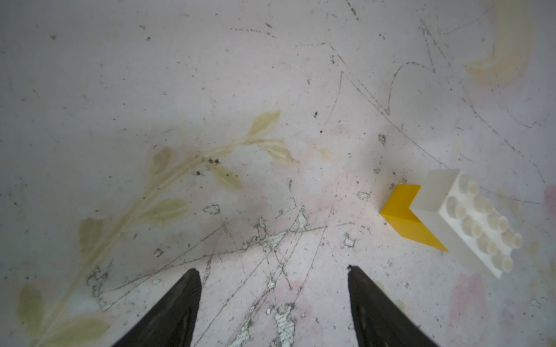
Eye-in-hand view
Work out how far left or right the yellow square brick at pixel (403, 217) is from the claw. I need it in centimetres.
right 9.8
fingertips to the yellow square brick at pixel (403, 217), forward component along the tool axis only? I need it in centimetres. Leave out the unit.
5.4
